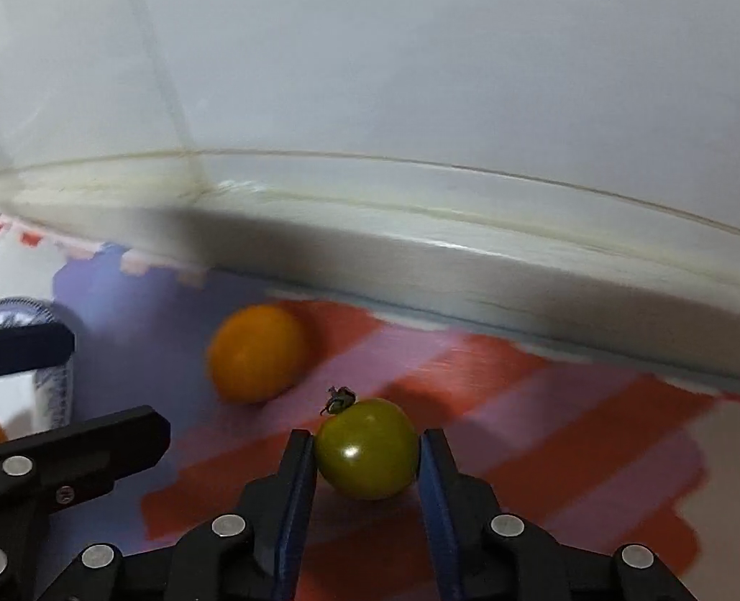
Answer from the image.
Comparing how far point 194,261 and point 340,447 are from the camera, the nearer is point 340,447.
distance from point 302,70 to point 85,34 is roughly 107 mm
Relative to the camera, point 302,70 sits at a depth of 122 mm.
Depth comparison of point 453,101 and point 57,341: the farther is point 57,341.
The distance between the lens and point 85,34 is 132 mm.
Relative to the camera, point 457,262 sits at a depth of 136 mm.
